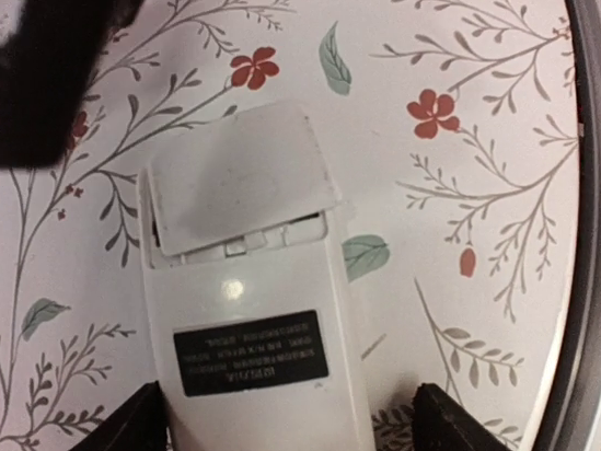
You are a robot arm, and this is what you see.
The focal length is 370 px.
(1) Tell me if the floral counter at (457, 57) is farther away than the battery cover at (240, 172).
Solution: yes
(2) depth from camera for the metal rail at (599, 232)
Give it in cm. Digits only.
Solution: 10.5
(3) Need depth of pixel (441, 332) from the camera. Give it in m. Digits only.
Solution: 0.102
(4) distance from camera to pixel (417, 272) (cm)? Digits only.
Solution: 10.5
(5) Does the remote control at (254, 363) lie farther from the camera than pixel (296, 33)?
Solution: no
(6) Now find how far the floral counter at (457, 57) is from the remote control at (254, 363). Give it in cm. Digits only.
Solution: 12.0
